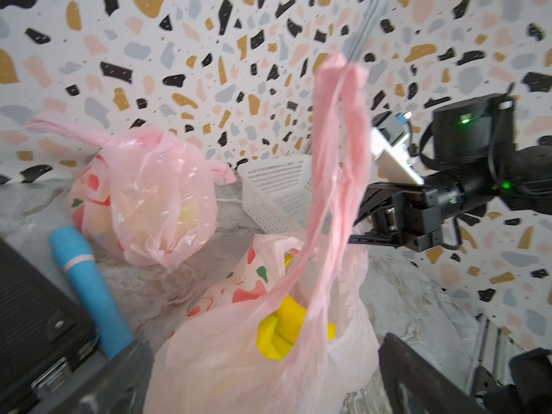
Find the left/right offset of the blue cylinder relative to the tips of the gripper.
(A) 27.5 cm to the right
(B) 27.5 cm to the left
=> (B) 27.5 cm to the left
How far must the jaws travel forward to reach the level of the blue cylinder?
(A) 21.1 cm
(B) 46.3 cm
=> (A) 21.1 cm
The gripper needs to line up with the black case at (12,325); what side-to-side move does that take?
(A) 25.1 cm to the right
(B) 25.1 cm to the left
=> (B) 25.1 cm to the left
Would the black case at (12,325) remain out ahead of the end effector after it moves 20 cm forward?
(A) Yes
(B) No
=> (B) No
